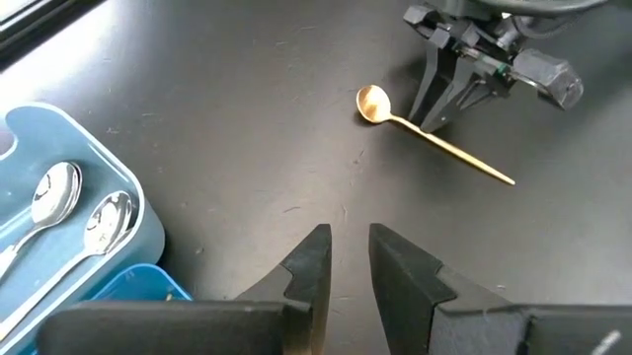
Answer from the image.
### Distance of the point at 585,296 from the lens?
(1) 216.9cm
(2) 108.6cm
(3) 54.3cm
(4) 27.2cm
4

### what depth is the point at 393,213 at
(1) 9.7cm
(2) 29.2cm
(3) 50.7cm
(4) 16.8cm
2

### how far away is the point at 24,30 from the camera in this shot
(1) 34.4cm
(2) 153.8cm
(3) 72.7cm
1

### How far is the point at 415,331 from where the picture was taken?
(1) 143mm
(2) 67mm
2

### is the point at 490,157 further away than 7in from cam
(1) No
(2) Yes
2

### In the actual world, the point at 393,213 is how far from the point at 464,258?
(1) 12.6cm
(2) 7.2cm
2

